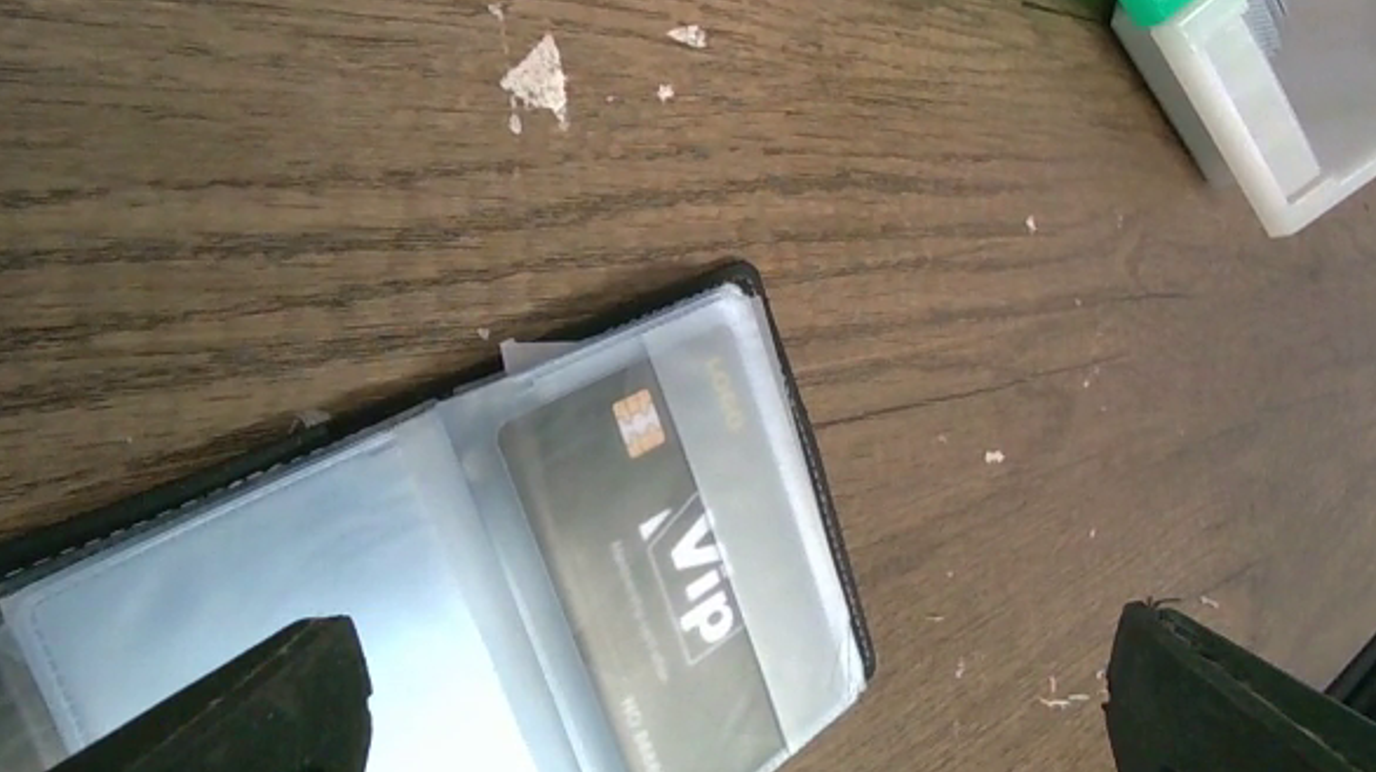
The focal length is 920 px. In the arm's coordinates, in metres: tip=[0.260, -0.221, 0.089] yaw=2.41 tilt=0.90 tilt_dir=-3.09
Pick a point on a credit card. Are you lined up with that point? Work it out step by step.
Credit card: pixel (621, 519)
Going straight down, the gripper lands at: (446, 604)
Error right in the image ~ 0.032 m
Error up in the image ~ 0.012 m
Image right, in the arm's axes = (cos(yaw), sin(yaw)) = (cos(2.41), sin(2.41)) = (-0.744, 0.668)
Image up, in the arm's axes = (-sin(yaw), cos(yaw)) = (-0.668, -0.744)
Move = error right * image right + error up * image up = 0.032 * (-0.744, 0.668) + 0.012 * (-0.668, -0.744) = (-0.032, 0.012) m
Goal = tip + move = (0.260, -0.221) + (-0.032, 0.012) = (0.228, -0.209) m
Distance to move = sqrt((-0.032)**2 + 0.012**2) = 0.034 m
Lined up (within 0.02 m)? 0.034 >= 0.02, so no
